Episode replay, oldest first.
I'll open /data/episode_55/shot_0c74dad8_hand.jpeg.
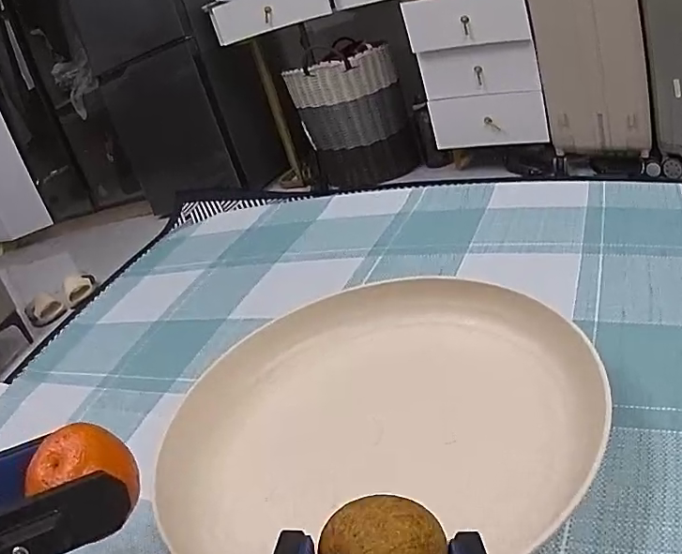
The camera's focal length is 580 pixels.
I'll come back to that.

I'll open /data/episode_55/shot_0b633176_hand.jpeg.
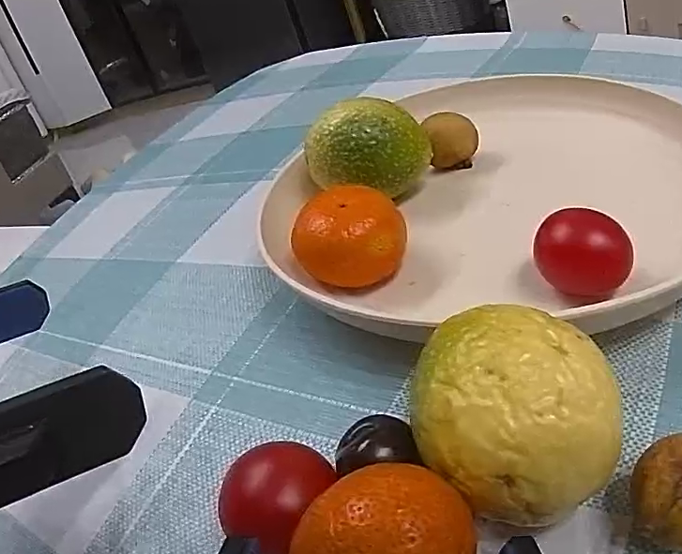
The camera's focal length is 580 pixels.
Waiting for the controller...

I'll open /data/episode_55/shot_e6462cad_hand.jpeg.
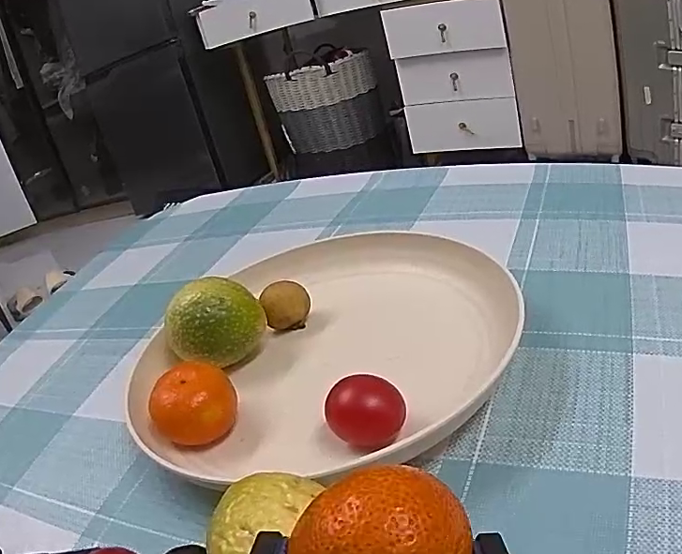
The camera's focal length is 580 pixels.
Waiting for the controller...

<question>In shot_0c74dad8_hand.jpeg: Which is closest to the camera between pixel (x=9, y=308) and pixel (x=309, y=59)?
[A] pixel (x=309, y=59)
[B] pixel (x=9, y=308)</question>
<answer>[B] pixel (x=9, y=308)</answer>
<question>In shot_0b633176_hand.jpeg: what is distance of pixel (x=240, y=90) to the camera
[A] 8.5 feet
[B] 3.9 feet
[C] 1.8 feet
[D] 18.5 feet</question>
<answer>[C] 1.8 feet</answer>
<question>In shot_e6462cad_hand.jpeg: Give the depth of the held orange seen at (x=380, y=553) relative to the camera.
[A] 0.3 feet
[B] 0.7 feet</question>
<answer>[A] 0.3 feet</answer>
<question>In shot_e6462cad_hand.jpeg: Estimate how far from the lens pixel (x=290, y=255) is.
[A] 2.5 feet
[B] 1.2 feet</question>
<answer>[B] 1.2 feet</answer>
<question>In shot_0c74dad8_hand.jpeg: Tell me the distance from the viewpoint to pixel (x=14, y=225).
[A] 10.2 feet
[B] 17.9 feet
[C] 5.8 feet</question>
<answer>[A] 10.2 feet</answer>
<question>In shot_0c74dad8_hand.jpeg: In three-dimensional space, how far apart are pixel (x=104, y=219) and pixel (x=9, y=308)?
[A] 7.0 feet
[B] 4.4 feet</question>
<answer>[B] 4.4 feet</answer>
